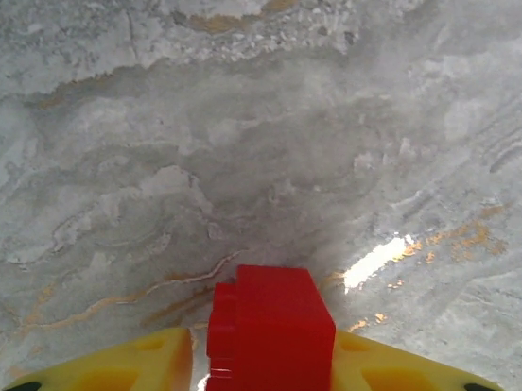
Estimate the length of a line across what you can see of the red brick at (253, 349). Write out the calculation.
Actual size ~ 2.4 cm
Edges: (208, 347), (332, 355)
Size in the image = sqrt((332 - 208)**2 + (355 - 347)**2) = 124 px
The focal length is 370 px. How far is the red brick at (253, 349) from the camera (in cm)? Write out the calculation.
Depth = focal length * actual size / size in the image = 370 * 2.4 / 124 = 7.2 cm
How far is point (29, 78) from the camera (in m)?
0.09
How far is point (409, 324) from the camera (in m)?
0.11
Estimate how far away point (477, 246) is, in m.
0.10
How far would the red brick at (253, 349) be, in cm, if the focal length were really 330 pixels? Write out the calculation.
Depth = focal length * actual size / size in the image = 330 * 2.4 / 124 = 6.4 cm
